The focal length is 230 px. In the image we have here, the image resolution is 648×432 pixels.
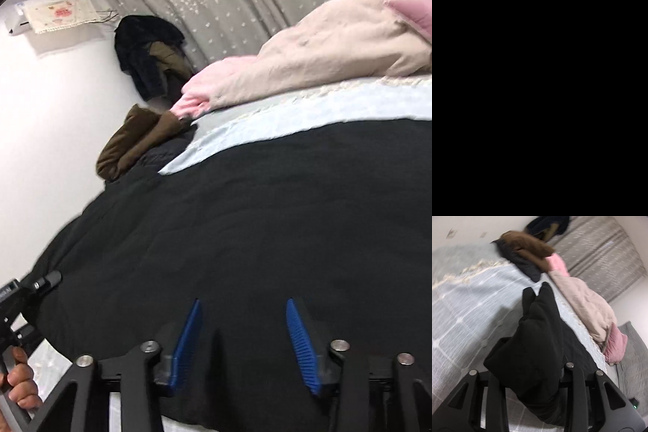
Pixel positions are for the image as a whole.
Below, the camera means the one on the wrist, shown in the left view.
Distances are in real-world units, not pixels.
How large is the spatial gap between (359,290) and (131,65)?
2045 mm

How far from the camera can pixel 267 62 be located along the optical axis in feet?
2.116

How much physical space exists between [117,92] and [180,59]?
22.48 inches

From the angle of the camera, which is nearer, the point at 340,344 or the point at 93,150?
the point at 340,344

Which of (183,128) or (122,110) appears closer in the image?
(183,128)

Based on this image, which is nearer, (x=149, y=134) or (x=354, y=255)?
(x=354, y=255)

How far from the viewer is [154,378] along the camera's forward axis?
0.060 meters

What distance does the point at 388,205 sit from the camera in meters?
0.144

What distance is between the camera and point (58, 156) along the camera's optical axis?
115.1cm

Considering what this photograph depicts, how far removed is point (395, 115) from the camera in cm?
28.4

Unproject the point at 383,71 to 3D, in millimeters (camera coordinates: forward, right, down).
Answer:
(412, 435, -424)

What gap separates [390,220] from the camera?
13.5 centimetres

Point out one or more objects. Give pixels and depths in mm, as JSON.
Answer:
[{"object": "brown garment", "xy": [136, 138], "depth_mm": 677}, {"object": "pale blue sheet", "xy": [282, 111], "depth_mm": 508}]

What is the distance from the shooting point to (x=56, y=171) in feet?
3.739

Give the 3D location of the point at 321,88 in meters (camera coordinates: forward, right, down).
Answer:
(0.516, 0.276, -0.361)

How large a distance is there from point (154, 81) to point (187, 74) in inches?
10.63

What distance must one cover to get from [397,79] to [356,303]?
2.066 ft

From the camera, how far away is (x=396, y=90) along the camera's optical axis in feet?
1.133
